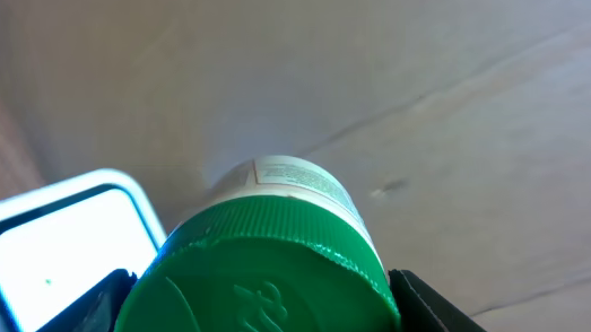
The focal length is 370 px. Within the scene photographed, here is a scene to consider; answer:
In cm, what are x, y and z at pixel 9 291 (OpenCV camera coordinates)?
(-11.9, 5.3, 14.6)

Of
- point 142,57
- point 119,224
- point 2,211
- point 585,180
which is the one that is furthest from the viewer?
point 142,57

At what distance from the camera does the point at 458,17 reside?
22.8 cm

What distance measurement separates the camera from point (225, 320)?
2.74 inches

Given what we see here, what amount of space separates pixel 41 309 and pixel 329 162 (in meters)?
0.18

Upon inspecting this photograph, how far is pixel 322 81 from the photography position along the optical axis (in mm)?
246

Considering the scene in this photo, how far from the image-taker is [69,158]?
0.931ft

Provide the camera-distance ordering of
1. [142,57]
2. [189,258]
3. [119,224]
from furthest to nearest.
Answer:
[142,57] > [119,224] > [189,258]

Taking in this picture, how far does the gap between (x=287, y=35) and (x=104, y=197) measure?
6.06 inches

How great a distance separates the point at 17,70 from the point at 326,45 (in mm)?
248

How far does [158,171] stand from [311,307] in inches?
9.09

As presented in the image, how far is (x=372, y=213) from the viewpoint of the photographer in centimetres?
25.3

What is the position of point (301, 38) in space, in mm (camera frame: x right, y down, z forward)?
(4, -86, 245)

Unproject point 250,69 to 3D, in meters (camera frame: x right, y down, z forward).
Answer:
(-0.032, -0.068, 0.253)

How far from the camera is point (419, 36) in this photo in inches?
9.16

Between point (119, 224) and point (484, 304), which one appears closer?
point (119, 224)

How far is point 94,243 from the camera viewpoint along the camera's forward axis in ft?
0.60

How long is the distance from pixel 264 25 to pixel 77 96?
0.16 metres

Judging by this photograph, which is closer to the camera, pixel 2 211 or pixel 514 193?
pixel 2 211

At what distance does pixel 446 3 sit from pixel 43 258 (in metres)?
0.26

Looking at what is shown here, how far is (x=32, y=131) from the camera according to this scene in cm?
26.8

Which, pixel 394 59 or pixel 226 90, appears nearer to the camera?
pixel 394 59

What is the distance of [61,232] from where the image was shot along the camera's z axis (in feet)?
0.56
